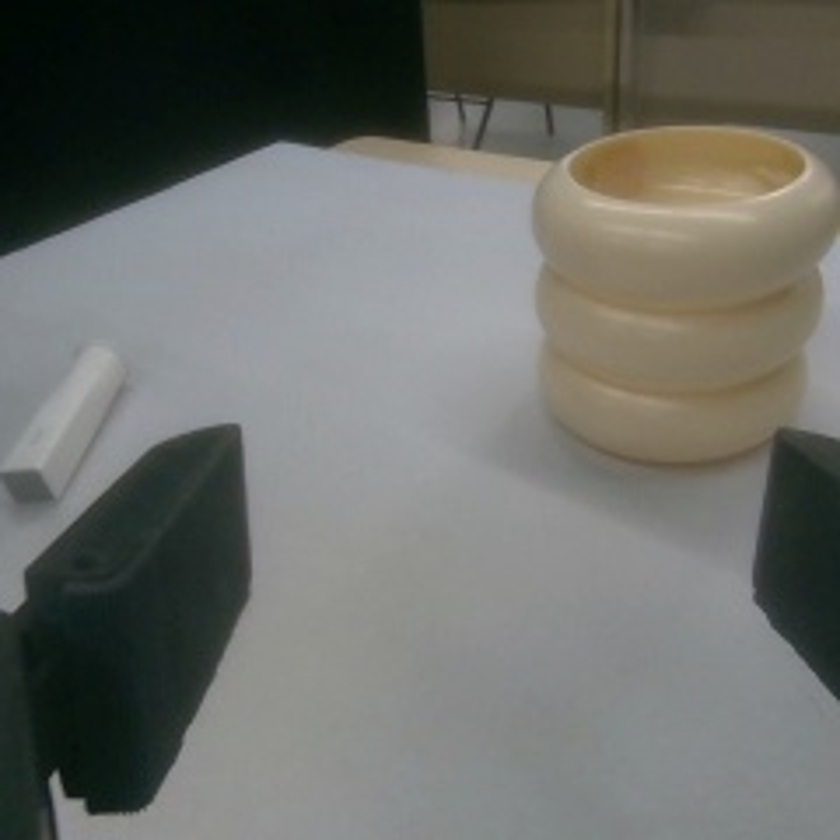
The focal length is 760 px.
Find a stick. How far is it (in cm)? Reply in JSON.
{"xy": [64, 421], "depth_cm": 31.9}
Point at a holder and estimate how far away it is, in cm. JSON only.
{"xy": [684, 288], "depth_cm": 23.9}
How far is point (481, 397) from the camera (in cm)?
33.6
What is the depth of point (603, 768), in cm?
19.7
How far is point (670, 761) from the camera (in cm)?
19.6
